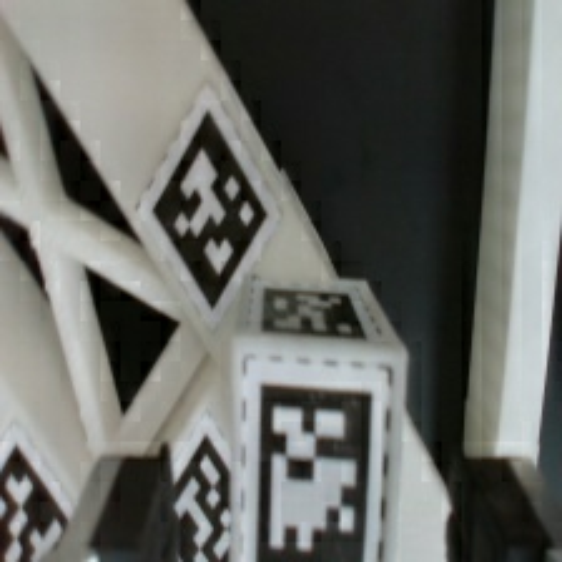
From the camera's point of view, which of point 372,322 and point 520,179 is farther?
point 520,179

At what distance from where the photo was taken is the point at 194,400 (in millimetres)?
111

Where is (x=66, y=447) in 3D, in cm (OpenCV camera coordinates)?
(-6.2, 2.7, 11.3)

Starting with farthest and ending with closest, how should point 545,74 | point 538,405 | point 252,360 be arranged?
point 538,405 → point 545,74 → point 252,360

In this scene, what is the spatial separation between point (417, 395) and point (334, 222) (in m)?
0.07

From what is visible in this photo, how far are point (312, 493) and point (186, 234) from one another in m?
0.05

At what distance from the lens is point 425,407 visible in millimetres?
217

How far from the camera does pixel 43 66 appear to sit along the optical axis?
97 mm

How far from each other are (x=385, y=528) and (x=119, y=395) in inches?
6.31

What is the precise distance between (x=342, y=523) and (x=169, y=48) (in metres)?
0.07

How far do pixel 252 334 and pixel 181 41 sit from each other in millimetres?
50

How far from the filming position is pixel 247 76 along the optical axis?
190mm

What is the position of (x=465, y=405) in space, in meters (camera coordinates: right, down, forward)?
(0.099, 0.040, 0.218)

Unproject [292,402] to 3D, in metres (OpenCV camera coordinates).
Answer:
(0.001, 0.013, 0.071)

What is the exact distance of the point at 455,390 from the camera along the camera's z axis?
0.710ft

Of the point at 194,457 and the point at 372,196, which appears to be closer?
the point at 194,457

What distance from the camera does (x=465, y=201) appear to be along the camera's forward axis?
20.3cm

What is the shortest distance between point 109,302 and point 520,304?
192 mm

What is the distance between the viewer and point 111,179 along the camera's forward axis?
0.10 metres

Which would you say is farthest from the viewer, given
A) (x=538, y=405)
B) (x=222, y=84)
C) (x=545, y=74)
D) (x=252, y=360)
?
(x=538, y=405)

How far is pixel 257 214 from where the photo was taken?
0.337ft

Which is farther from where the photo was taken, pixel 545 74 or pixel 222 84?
pixel 545 74

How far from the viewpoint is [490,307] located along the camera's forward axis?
0.652 ft
